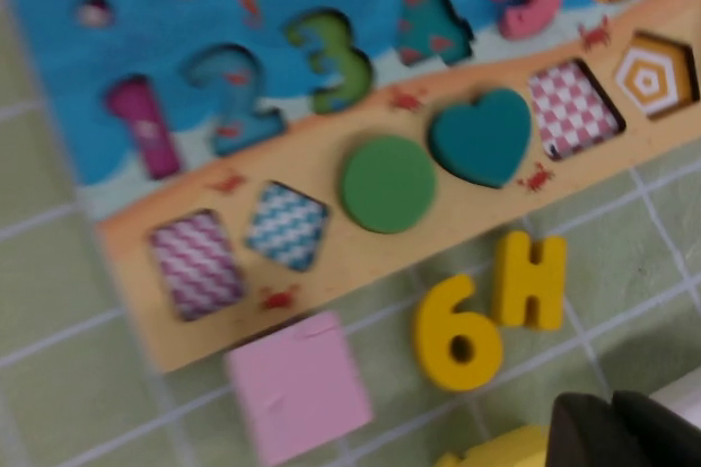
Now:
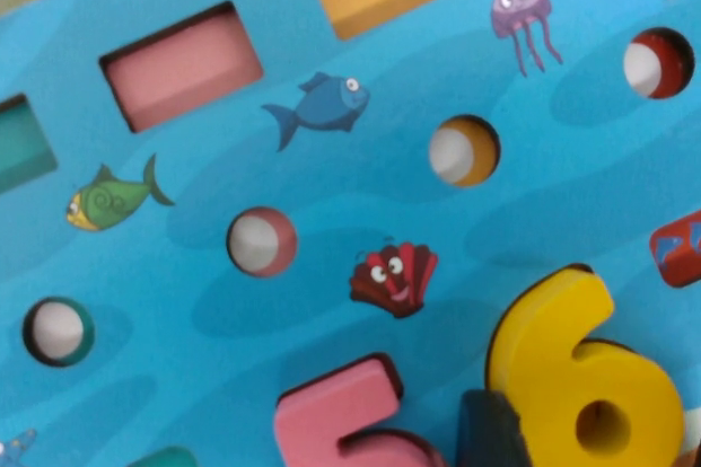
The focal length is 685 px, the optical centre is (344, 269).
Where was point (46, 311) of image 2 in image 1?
out of view
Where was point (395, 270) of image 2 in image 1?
out of view
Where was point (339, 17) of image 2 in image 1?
out of view
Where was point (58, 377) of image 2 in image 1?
out of view
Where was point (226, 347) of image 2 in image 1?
out of view
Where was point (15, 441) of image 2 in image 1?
out of view
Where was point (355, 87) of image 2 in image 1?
out of view
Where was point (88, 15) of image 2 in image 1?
out of view
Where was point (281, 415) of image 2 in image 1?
out of view
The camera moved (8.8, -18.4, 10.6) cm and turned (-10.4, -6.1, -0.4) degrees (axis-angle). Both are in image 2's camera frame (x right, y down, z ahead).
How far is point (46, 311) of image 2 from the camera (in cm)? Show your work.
Match in image 1: out of view, so can't triangulate
Estimated depth ≈ 12.1 cm
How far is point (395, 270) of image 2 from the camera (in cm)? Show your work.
Match in image 1: out of view, so can't triangulate
Estimated depth ≈ 12.0 cm
